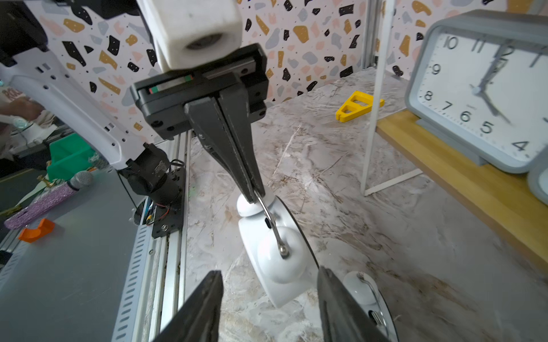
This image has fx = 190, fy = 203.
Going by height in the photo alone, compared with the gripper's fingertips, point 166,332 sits lower.
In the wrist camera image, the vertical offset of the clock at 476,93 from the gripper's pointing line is 7 cm up.
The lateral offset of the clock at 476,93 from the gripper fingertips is 21 cm right.
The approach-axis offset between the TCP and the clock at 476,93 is 14 cm.
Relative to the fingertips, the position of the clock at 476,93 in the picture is higher.
